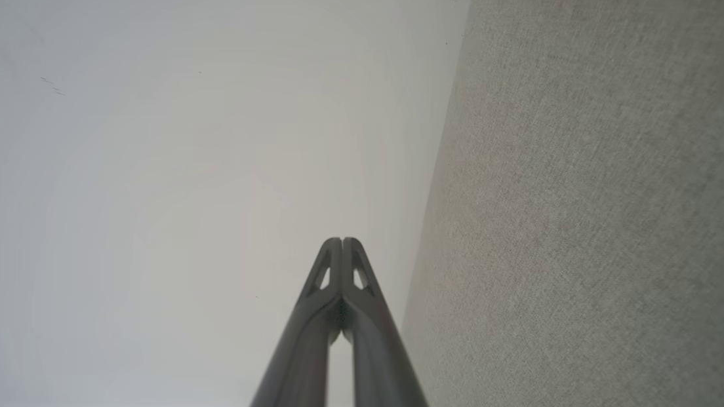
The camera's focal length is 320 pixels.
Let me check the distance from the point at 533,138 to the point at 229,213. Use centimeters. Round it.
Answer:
~55 centimeters
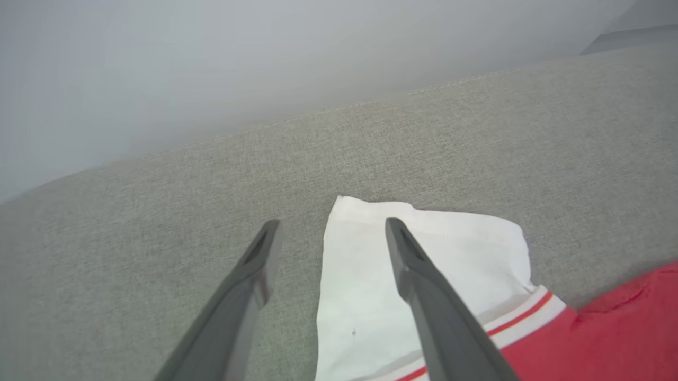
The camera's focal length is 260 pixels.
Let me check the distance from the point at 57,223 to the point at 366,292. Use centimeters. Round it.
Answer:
~24 centimeters
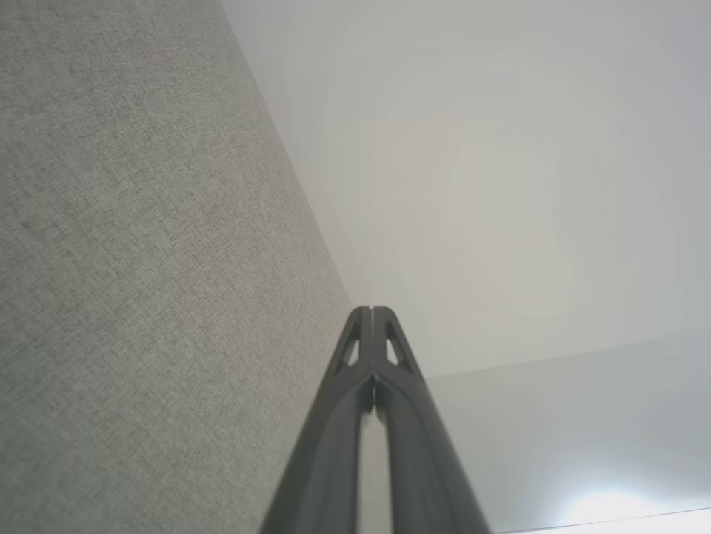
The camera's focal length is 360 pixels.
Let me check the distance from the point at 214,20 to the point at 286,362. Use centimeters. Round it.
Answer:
~30 centimeters
